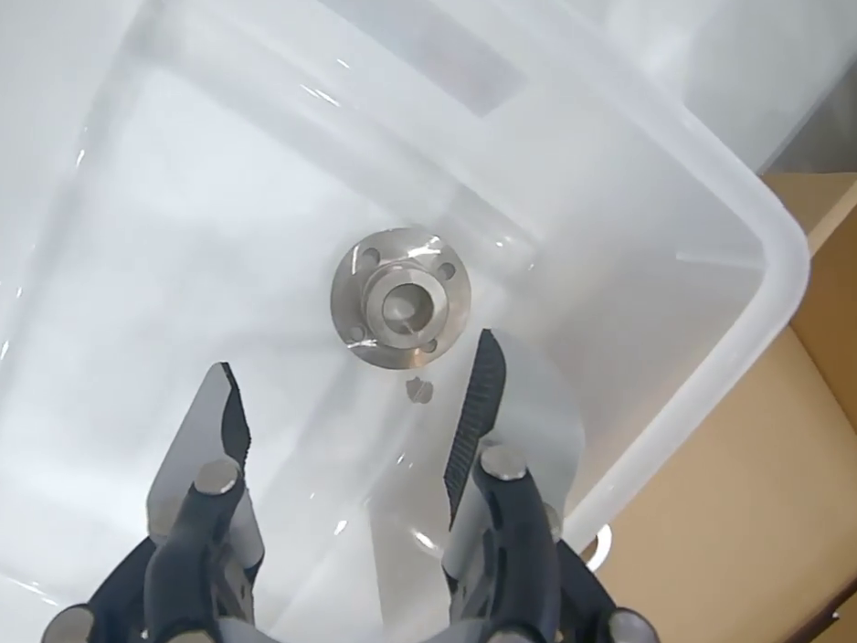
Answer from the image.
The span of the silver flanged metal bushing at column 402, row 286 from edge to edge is 0.058m.
